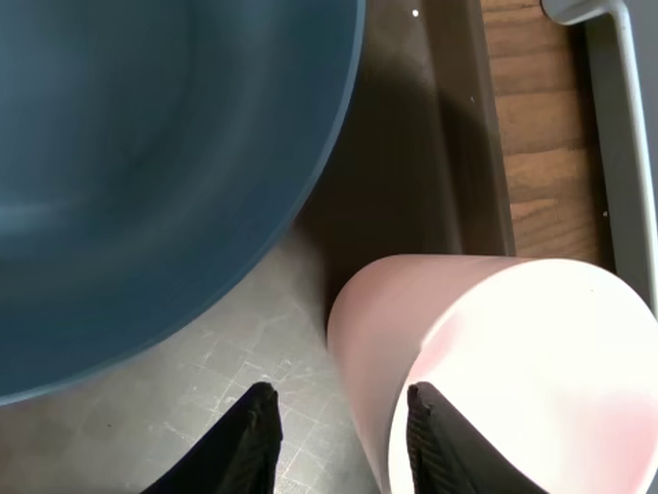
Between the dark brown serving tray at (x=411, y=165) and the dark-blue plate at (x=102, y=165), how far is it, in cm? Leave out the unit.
10.8
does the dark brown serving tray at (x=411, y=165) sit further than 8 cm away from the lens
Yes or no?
Yes
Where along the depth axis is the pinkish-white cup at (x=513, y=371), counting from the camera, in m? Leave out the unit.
0.134
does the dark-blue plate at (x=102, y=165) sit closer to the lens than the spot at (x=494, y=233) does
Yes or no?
Yes
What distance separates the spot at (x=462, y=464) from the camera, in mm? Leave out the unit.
60
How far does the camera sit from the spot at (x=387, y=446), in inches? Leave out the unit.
3.2
